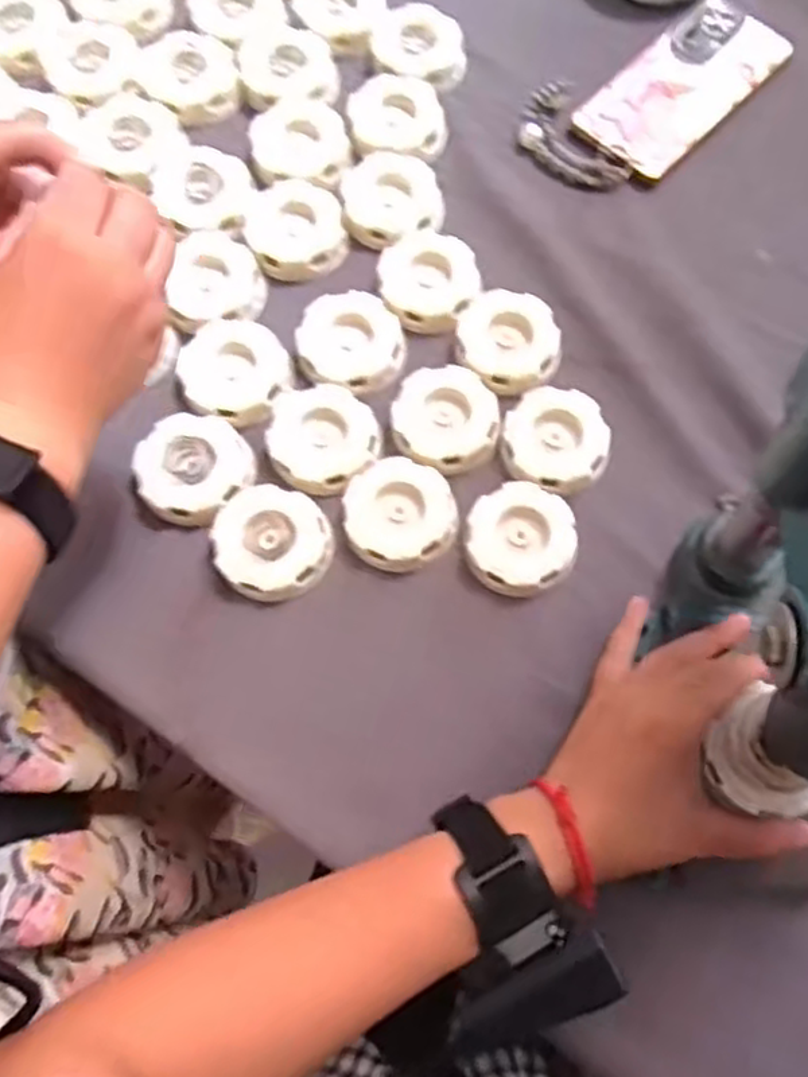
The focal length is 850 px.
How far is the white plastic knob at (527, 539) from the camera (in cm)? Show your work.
Edge pixels: (520, 481), (520, 598)
Actual size ≈ 6.7 cm
Apparent size = 598 - 481 = 117 px
Distance = focal length × actual size / apparent size = 850 × 6.7 / 117 = 48.7 cm
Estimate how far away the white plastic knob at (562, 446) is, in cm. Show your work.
Edge pixels: (500, 439), (612, 439)
Actual size ≈ 6.7 cm
Apparent size = 612 - 500 = 112 px
Distance = focal length × actual size / apparent size = 850 × 6.7 / 112 = 50.8 cm
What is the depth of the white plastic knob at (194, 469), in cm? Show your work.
Edge pixels: (145, 506), (233, 426)
Actual size ≈ 6.8 cm
Apparent size = √((233 - 145)² + (506 - 426)²) = 119 px
Distance = focal length × actual size / apparent size = 850 × 6.8 / 119 = 48.6 cm
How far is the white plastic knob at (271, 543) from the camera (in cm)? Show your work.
Edge pixels: (209, 542), (335, 542)
Actual size ≈ 7.0 cm
Apparent size = 335 - 209 = 126 px
Distance = focal length × actual size / apparent size = 850 × 7.0 / 126 = 47.2 cm
